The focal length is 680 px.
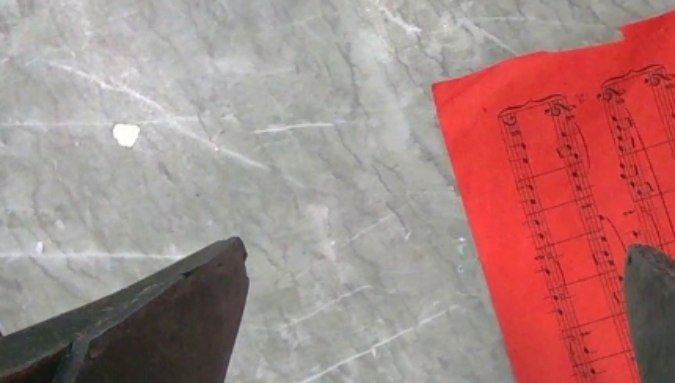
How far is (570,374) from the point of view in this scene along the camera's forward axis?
0.25m

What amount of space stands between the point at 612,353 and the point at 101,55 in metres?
0.23

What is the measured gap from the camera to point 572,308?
0.25m

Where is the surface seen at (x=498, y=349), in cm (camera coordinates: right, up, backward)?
(6.3, -6.2, -26.2)

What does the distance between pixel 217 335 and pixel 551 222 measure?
0.16m

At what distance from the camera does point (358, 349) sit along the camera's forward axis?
26.9 centimetres

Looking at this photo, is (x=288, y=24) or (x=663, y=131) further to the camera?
(x=288, y=24)

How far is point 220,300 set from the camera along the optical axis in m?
0.14

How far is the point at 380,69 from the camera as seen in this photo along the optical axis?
10.59 inches

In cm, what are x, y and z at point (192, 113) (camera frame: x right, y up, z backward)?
(-5.5, 3.1, -27.9)

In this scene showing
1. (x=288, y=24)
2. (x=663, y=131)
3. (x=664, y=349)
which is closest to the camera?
(x=664, y=349)

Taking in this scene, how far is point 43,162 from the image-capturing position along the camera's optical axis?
0.29 m

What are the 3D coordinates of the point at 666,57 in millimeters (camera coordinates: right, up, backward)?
(129, 53, -250)

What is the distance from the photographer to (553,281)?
0.839 feet

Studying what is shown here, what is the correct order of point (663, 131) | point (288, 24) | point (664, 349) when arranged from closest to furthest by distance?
point (664, 349)
point (663, 131)
point (288, 24)

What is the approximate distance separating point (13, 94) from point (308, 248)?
130 millimetres

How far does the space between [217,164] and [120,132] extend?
0.131ft

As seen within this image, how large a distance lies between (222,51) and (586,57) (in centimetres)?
14.2

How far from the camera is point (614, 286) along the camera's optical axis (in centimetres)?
25.0

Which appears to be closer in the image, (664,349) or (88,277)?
(664,349)

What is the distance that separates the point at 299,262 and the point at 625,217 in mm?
128

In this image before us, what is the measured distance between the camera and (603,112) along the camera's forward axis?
253mm

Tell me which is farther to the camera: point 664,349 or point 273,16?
point 273,16
